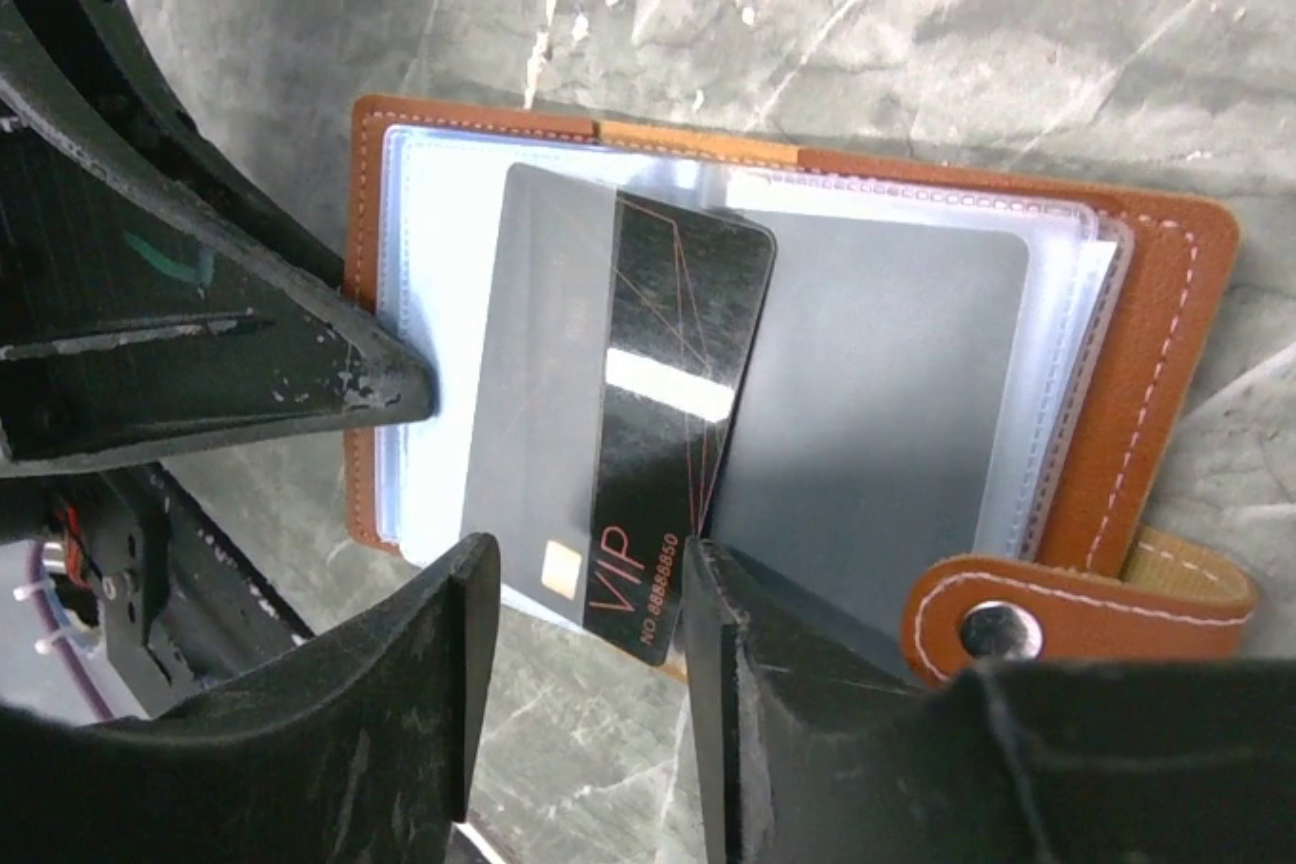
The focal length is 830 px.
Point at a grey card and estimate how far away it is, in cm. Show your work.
Location: (872, 389)
Edges: (732, 427), (990, 456)
Apparent size = √((990 − 732)² + (456 − 427)²) = 260 px
Real size ≈ 4.0 cm
Depth = focal length × real size ÷ apparent size = 830 × 4.0 ÷ 260 = 12.8 cm
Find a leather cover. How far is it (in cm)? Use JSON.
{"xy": [1131, 594], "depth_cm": 9.5}
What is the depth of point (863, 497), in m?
0.13
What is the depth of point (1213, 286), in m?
0.10
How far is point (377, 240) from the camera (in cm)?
17.6
